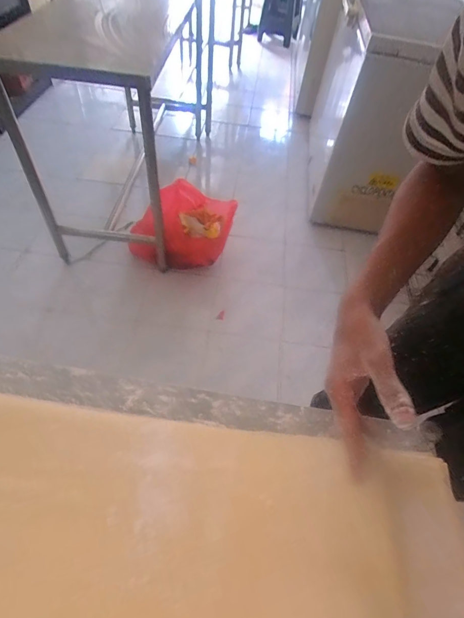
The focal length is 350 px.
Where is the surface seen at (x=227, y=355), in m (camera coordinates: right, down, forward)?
(-0.017, 0.182, 1.377)

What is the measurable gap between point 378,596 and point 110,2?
5.708ft

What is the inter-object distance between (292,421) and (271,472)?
0.084 metres

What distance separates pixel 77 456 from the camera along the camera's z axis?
365 mm

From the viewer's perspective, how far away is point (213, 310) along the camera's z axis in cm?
150.1

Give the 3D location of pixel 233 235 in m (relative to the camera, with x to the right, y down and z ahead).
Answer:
(0.009, -0.357, 1.687)

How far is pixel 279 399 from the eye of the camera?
122.0 cm

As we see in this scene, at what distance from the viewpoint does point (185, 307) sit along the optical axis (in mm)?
1497

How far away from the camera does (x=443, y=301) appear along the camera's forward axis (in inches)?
23.55

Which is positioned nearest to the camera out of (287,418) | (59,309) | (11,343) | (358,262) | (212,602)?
(212,602)

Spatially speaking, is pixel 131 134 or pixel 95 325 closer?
pixel 95 325

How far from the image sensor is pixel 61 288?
1547mm

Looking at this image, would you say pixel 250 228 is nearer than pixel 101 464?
No

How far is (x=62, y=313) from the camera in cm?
149.1

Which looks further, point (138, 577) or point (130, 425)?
point (130, 425)

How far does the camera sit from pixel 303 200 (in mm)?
2016

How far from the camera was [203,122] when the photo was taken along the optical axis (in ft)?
7.513

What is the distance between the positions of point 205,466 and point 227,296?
1.209m

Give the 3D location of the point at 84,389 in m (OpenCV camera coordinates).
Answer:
(-0.179, 0.097, 0.426)

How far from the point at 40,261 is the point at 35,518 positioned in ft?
4.737

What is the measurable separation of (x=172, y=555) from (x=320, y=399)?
0.798 metres

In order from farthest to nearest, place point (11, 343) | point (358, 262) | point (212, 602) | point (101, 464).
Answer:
1. point (358, 262)
2. point (11, 343)
3. point (101, 464)
4. point (212, 602)

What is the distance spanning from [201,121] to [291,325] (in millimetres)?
1565
